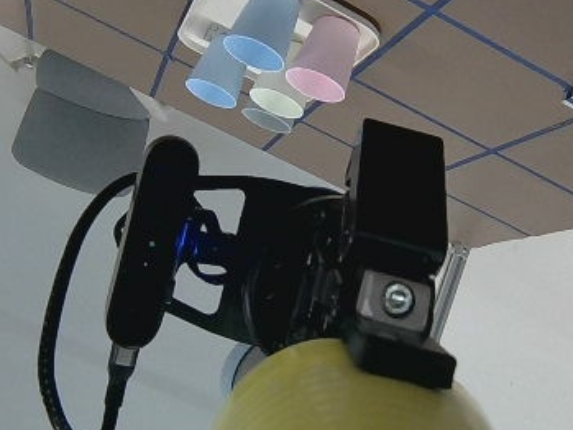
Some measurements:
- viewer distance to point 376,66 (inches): 39
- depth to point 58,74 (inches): 89
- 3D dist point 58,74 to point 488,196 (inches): 57
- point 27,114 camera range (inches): 93
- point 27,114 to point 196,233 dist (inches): 85
